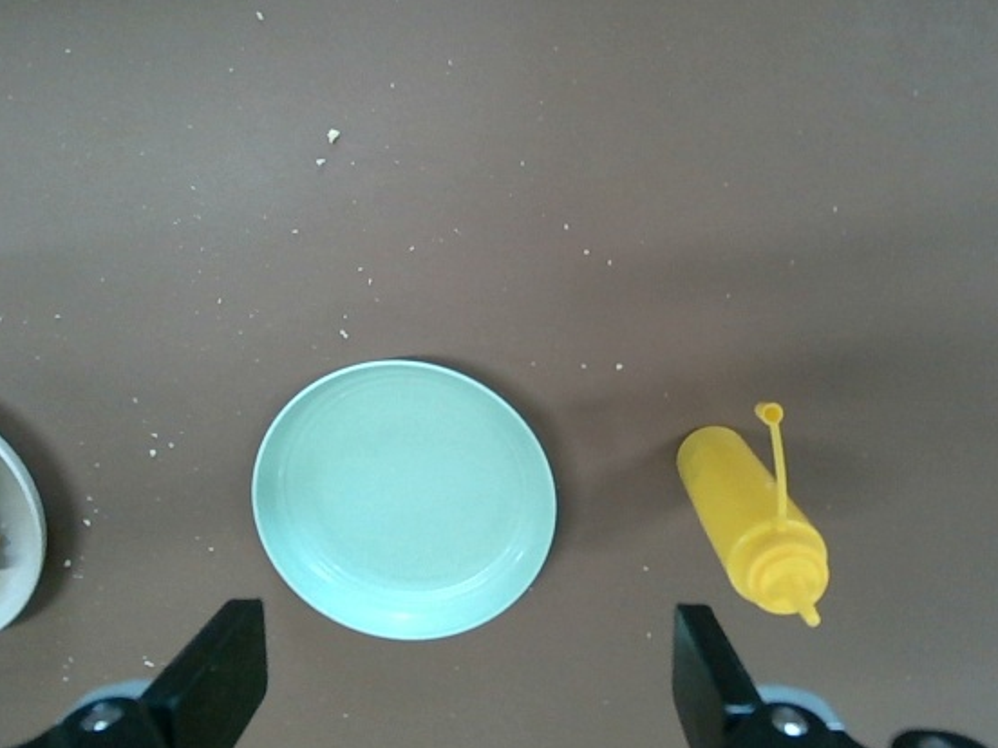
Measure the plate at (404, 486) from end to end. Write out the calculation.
True span ~ 19.7 cm
Edges: (254, 499), (554, 499)
Span in the image = 554 - 254 = 300 px
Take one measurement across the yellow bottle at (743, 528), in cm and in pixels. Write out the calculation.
True span ~ 4.6 cm
Edges: (711, 539), (799, 511)
Span in the image = sqrt((799 - 711)**2 + (539 - 511)**2) = 92 px
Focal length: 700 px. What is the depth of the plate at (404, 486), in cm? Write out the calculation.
Distance from the camera = focal length * true span / span in the image = 700 * 19.7 / 300 = 46.0 cm
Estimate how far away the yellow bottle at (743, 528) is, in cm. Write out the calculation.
Distance from the camera = focal length * true span / span in the image = 700 * 4.6 / 92 = 35.0 cm
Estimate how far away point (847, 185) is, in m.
0.425
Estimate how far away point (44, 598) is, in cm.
50.9
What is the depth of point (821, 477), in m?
0.472
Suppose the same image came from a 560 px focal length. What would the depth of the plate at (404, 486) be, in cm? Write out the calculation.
Distance from the camera = focal length * true span / span in the image = 560 * 19.7 / 300 = 36.8 cm
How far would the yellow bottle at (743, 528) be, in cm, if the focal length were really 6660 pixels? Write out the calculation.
Distance from the camera = focal length * true span / span in the image = 6660 * 4.6 / 92 = 333.0 cm
